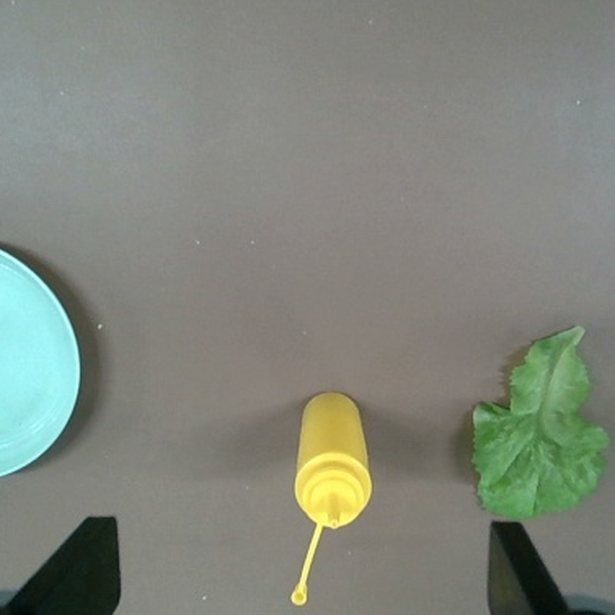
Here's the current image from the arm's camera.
To push the yellow squeeze bottle at (335,483) toward the leaf at (537,451), which side of the yellow squeeze bottle at (335,483) does my hand go on, left or right, from the camera's view?
left

I want a half-size crop that includes the leaf at (537,451). Which half do I discard, right or left?
left

